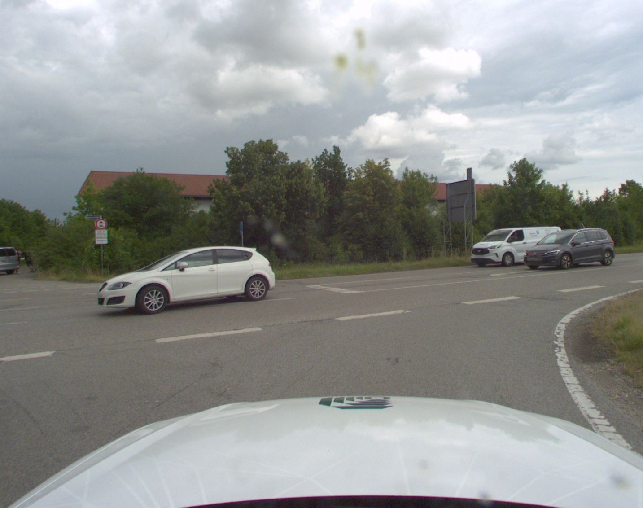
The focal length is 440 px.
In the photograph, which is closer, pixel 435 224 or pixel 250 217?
pixel 250 217

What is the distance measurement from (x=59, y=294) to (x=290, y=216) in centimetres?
1432

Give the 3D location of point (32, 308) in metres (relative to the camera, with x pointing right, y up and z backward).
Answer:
(-7.67, -1.42, -12.24)

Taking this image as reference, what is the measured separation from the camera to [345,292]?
12.3m

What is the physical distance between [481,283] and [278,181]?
16.2 m

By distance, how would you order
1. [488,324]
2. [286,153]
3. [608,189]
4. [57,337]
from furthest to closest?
[608,189], [286,153], [57,337], [488,324]

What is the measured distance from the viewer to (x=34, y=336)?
25.6 ft

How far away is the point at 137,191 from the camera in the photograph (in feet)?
102

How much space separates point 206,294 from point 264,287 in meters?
1.56

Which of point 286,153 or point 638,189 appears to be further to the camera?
point 638,189

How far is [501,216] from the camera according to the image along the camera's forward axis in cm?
3855

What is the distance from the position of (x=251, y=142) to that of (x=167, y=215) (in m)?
9.14

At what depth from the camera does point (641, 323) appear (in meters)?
5.50

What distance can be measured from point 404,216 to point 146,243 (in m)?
18.6

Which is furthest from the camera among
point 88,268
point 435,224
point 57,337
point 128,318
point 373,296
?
point 435,224

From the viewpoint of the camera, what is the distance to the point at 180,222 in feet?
108

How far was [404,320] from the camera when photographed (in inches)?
293

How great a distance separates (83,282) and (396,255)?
18.7m

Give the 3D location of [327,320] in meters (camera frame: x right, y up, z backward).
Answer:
(0.13, -1.16, -7.86)

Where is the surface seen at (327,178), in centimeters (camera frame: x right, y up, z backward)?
(62, 636, -3663)

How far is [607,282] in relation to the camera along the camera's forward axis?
1134 cm

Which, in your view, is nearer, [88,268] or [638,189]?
[88,268]

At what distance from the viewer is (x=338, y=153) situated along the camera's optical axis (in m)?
37.4
